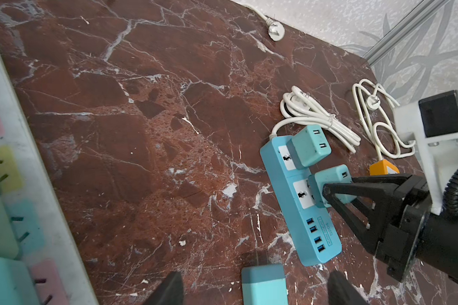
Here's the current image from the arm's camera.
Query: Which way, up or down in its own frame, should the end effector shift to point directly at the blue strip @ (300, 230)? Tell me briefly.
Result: It's down.
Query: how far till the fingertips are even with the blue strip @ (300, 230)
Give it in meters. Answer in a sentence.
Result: The along-axis distance from the fingertips to the blue strip @ (300, 230) works out to 0.149m.
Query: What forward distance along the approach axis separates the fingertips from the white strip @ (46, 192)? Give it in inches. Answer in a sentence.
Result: The forward offset of the white strip @ (46, 192) from the gripper's fingertips along the gripper's axis is 2.9in.
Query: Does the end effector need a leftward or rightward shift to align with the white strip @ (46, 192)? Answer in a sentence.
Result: Relative to the end effector, the white strip @ (46, 192) falls on the left.
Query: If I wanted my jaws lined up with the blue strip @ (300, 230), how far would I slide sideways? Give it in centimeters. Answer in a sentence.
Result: Laterally, the blue strip @ (300, 230) lies away from the gripper tips by 5.6cm to the right.
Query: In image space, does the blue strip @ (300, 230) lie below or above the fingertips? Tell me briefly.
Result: The blue strip @ (300, 230) appears above the fingertips in the shot.
